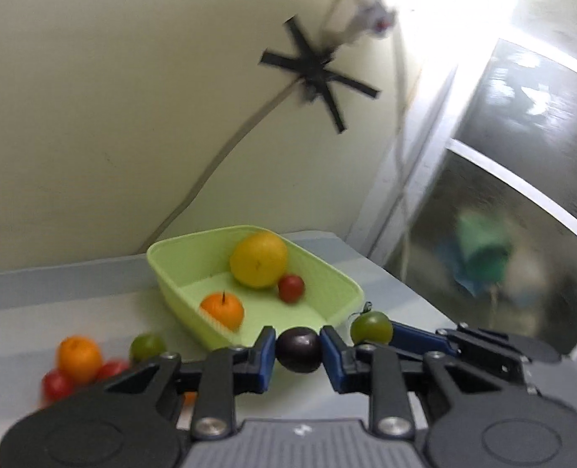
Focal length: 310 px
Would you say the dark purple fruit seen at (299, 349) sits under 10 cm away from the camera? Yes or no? No
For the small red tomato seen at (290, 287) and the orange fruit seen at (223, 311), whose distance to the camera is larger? The small red tomato
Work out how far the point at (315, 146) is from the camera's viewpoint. 43.7 cm
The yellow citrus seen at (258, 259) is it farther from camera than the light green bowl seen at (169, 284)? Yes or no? Yes
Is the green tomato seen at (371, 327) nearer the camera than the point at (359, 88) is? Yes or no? Yes
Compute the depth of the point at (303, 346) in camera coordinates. 13.4 cm
